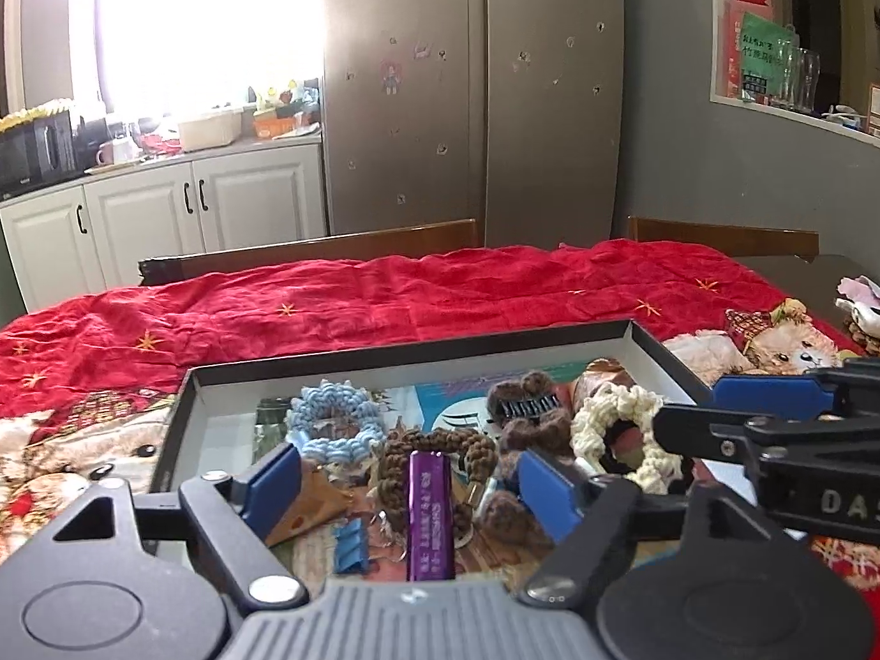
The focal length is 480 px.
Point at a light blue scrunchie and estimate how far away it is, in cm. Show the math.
Pixel: (323, 400)
Edges: (287, 421), (382, 423)
Apparent size = sqrt((382 - 287)^2 + (423 - 421)^2) = 95 px
Actual size ≈ 5.6 cm
Distance from the camera = focal length * actual size / apparent size = 480 * 5.6 / 95 = 28.3 cm
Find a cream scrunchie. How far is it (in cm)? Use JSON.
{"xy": [613, 403], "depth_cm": 24.2}
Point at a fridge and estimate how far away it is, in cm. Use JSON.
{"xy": [475, 52], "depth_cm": 113.7}
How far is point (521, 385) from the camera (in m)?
0.281
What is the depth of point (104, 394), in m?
0.321
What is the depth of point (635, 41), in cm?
119.7
